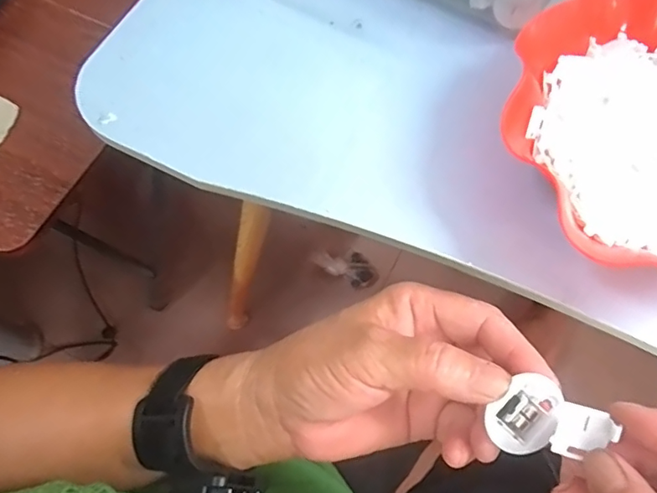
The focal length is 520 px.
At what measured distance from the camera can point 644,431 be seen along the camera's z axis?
172 mm

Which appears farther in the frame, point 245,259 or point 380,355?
point 245,259

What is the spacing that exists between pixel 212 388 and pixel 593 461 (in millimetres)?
162

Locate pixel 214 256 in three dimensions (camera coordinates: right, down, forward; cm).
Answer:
(-21.8, 1.9, 103.1)

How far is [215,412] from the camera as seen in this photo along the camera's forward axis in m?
0.24

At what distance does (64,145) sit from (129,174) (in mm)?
315

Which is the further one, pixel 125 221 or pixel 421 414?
pixel 125 221

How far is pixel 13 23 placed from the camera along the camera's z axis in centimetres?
64.9

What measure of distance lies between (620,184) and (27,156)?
0.56 m

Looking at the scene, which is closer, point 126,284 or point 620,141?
point 620,141

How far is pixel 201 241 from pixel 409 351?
0.83m

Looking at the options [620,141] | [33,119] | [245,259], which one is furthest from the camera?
[245,259]

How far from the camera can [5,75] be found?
62.5 centimetres

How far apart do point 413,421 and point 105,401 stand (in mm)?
150

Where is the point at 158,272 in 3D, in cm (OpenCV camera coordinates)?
(-31.8, 5.0, 101.5)

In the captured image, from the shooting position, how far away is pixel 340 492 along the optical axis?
377 millimetres

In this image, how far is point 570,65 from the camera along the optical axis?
1.150ft

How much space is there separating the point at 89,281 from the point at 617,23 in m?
1.03

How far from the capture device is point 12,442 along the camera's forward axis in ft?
0.85

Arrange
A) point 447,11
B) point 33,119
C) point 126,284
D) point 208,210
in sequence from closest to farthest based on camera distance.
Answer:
1. point 447,11
2. point 33,119
3. point 208,210
4. point 126,284

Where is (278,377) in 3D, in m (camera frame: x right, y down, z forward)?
(-0.021, 0.057, 0.231)

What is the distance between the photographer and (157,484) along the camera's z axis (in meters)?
0.28

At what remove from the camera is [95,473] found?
260 mm
